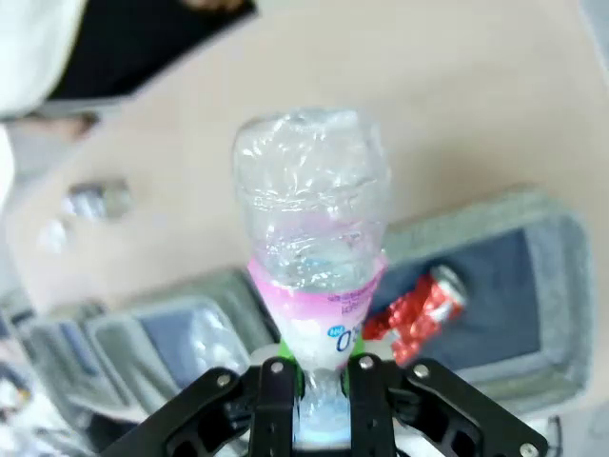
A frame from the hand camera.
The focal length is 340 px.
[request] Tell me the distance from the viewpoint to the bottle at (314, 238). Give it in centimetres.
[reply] It's 9 cm away.
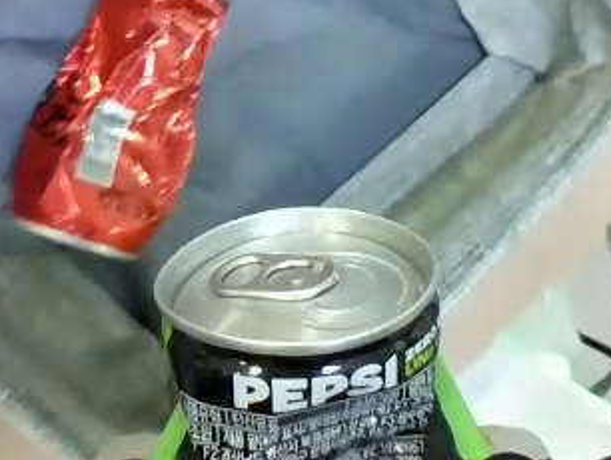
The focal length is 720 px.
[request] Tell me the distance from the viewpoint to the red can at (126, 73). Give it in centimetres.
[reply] It's 23 cm away.
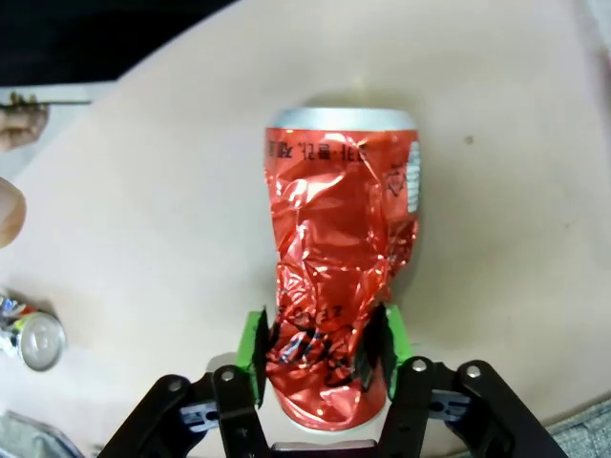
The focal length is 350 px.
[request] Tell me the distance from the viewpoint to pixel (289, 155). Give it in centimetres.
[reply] It's 11 cm away.
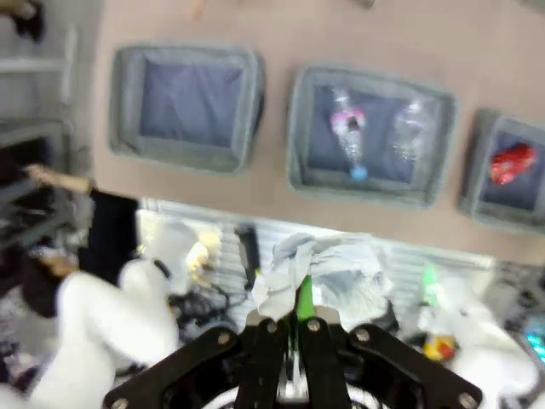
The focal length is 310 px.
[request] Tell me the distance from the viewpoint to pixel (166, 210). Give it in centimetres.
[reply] It's 83 cm away.
